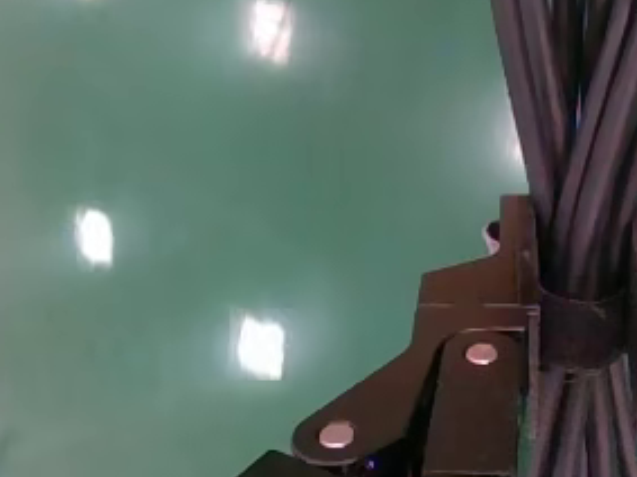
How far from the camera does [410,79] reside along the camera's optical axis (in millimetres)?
425

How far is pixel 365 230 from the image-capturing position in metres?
0.476

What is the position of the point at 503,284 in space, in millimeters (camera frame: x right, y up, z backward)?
(27, -7, -140)

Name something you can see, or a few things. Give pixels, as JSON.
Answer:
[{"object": "data cable", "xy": [615, 1]}]

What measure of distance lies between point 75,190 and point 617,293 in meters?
0.595

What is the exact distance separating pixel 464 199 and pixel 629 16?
281 mm

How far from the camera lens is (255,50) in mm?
506

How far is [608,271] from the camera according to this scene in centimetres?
14.7

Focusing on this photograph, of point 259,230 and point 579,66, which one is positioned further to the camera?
point 259,230

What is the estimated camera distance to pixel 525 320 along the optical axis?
13.0cm

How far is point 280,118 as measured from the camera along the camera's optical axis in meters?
0.506

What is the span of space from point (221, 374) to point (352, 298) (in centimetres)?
15.3

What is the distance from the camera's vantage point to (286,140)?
0.507 m

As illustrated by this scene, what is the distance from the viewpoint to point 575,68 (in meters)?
0.146

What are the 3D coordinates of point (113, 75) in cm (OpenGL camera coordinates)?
(-11.9, 9.9, -62.5)

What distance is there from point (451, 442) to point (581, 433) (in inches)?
2.11
